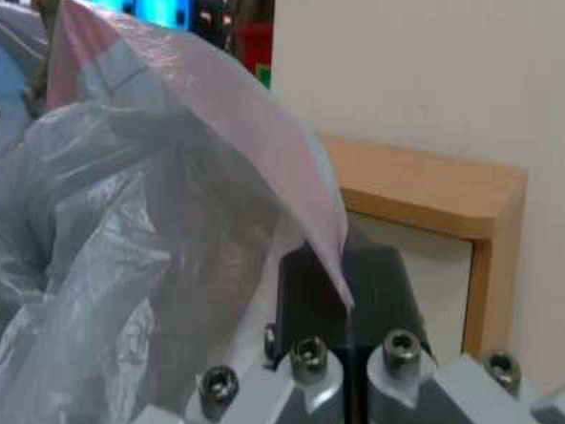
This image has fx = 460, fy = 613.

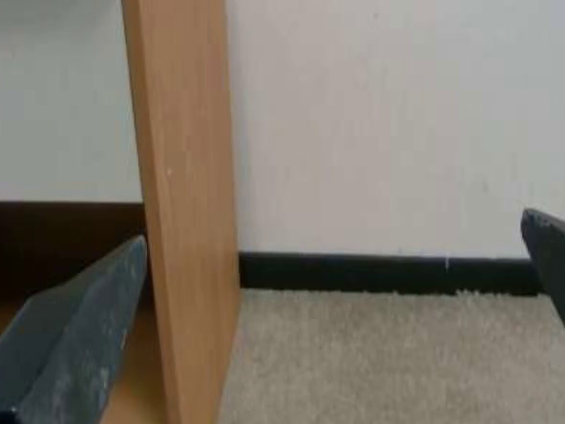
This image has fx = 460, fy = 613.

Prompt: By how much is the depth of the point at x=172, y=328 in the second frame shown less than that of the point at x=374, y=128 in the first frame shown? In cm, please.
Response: 30.4 cm

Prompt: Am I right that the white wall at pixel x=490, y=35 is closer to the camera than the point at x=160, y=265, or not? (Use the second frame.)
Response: no

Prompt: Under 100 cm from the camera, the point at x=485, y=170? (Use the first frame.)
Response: yes

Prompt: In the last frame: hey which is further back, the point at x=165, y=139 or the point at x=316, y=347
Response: the point at x=316, y=347

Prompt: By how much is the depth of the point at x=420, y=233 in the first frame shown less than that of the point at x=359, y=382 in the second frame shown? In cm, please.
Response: 32.1 cm

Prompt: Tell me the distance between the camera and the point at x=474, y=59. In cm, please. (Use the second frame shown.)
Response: 70.7 cm

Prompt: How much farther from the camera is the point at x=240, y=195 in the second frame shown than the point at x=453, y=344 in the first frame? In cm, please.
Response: 44.3 cm

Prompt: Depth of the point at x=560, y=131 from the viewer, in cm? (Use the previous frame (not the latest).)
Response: 61.2 cm

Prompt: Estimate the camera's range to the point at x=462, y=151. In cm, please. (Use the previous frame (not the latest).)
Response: 67.8 cm

